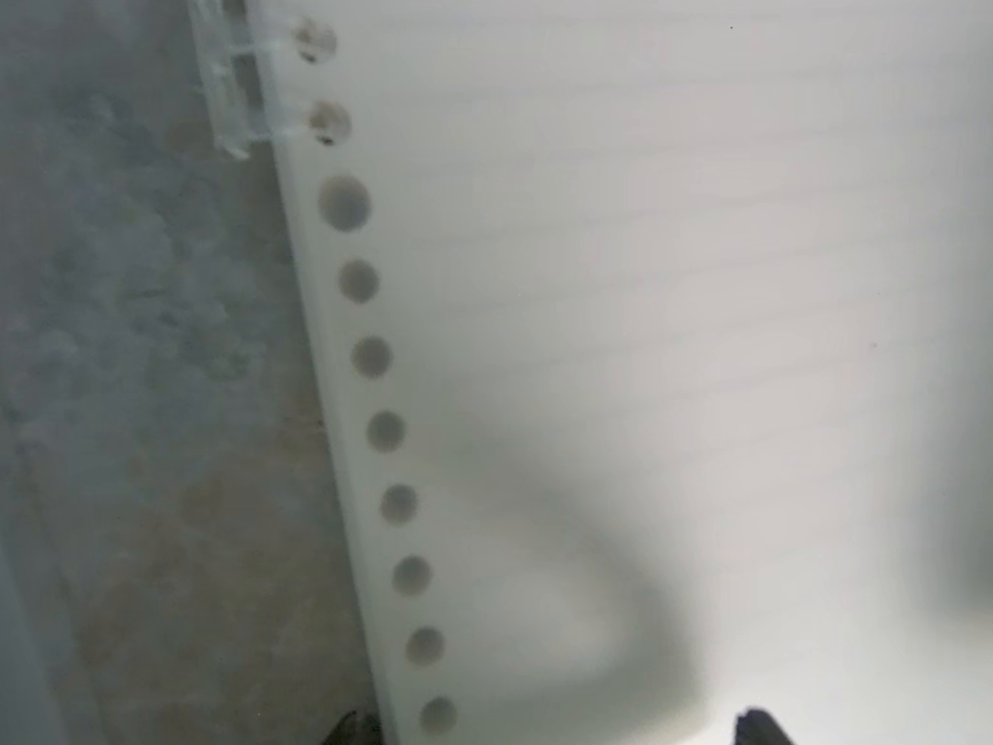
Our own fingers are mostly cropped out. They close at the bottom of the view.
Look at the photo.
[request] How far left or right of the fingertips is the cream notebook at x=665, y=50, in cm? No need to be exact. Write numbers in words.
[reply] Right: two centimetres
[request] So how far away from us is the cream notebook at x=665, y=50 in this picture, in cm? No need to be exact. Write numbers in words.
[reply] Ten centimetres
